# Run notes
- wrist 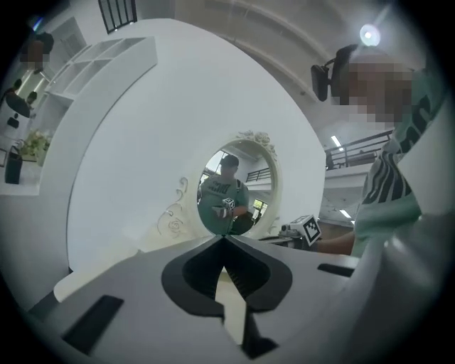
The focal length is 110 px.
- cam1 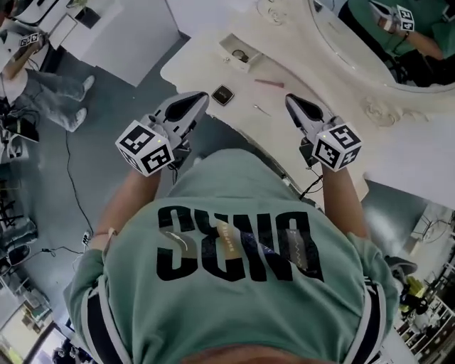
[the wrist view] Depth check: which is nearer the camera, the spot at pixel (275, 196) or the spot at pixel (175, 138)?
The spot at pixel (175, 138) is closer.
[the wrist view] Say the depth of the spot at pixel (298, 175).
That's 68.9 cm.
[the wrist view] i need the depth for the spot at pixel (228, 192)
I'd estimate 54.5 cm.
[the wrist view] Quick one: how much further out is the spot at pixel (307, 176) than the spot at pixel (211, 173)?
The spot at pixel (307, 176) sits 21.6 cm further back.
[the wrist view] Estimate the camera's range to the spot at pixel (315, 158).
79.3 cm from the camera.
